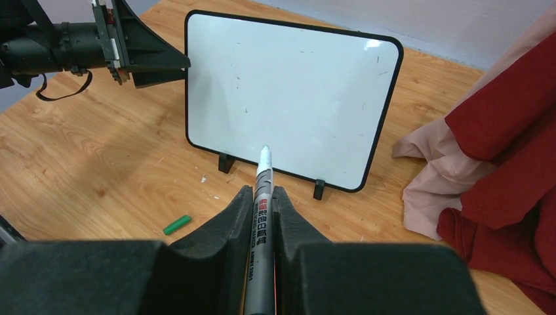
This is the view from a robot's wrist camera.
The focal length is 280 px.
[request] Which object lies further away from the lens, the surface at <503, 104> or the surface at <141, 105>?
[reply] The surface at <141, 105> is more distant.
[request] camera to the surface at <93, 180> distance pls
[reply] It's roughly 480 mm from the lens.
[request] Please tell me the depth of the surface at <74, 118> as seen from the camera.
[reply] Looks like 562 mm.
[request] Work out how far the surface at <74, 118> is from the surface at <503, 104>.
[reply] Best guess: 688 mm.
